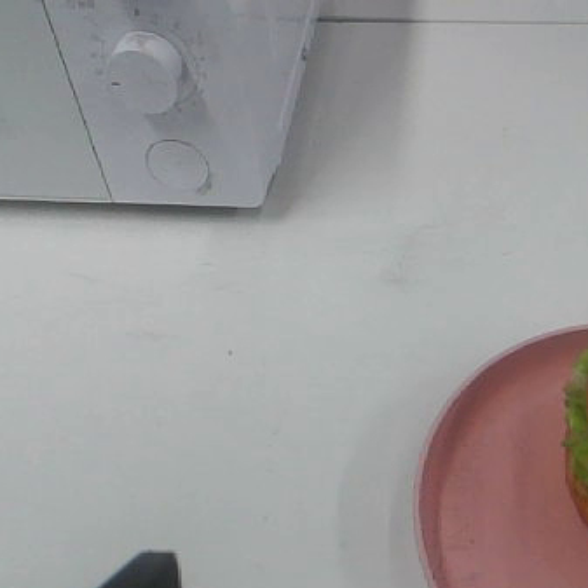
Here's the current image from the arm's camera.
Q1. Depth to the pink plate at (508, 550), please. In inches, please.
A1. About 14.8 inches from the camera.

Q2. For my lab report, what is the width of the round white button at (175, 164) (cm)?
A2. Maybe 3.4 centimeters.

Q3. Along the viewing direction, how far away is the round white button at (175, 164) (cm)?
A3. The camera is 50.0 centimeters from the round white button at (175, 164).

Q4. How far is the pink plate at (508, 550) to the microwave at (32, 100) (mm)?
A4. About 347 millimeters.

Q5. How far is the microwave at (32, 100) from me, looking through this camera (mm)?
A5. The camera is 475 millimeters from the microwave at (32, 100).

